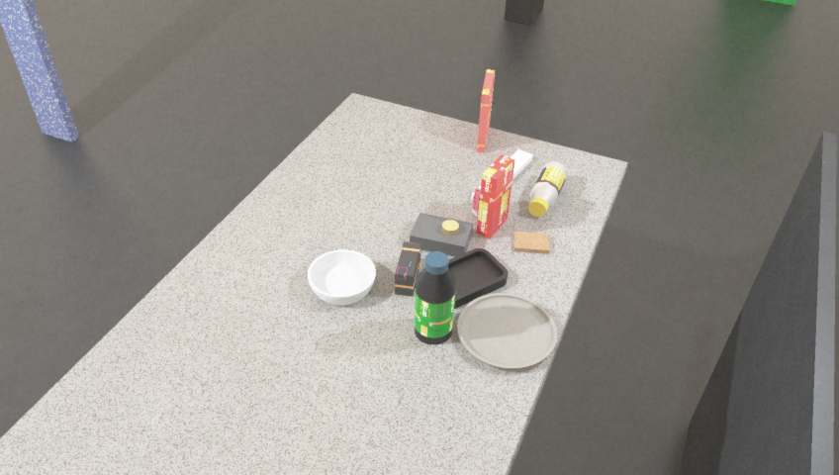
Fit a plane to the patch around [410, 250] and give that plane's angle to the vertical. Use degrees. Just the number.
90
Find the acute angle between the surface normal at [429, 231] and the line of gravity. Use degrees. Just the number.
0
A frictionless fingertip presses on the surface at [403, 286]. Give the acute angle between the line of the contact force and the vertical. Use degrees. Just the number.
90
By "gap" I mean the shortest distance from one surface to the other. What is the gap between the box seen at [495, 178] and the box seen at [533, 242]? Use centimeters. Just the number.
3
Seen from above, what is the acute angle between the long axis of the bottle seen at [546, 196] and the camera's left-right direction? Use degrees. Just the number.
67
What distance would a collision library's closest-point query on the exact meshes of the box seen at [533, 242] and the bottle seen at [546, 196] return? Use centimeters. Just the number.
4
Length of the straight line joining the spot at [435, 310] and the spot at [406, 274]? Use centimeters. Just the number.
11
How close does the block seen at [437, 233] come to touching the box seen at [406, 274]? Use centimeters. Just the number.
3
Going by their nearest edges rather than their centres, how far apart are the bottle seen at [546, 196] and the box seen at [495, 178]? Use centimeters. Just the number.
3
